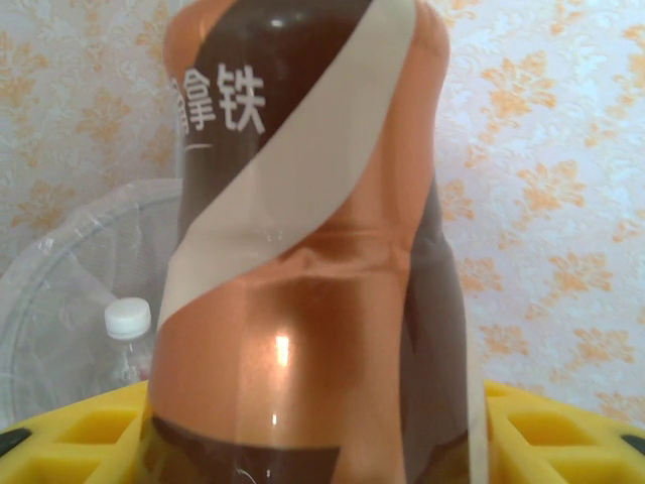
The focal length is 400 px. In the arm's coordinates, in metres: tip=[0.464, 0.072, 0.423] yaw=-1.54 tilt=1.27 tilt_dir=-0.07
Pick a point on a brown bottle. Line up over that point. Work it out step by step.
Brown bottle: at (312, 357)
Where the gripper would land: (322, 389)
Gap right in the image: about -0.012 m
Gap up in the image: about -0.014 m (measured parallel to the ground, though from here the point appears above the landing spot)
Image right, in the arm's axes = (cos(yaw), sin(yaw)) = (cos(-1.54), sin(-1.54)) = (0.031, -1.000)
Image up, in the arm's axes = (-sin(yaw), cos(yaw)) = (1.000, 0.031)
Move = gap right * image right + gap up * image up = -0.012 * (0.031, -1.000) + (-0.014) * (1.000, 0.031) = (-0.014, 0.012) m
New position = tip + move = (0.464, 0.072) + (-0.014, 0.012) = (0.450, 0.084) m
Distance to move = sqrt((-0.014)^2 + 0.012^2) = 0.018 m
Lined up before moving (within 0.02 m)? 0.018 < 0.02, so yes
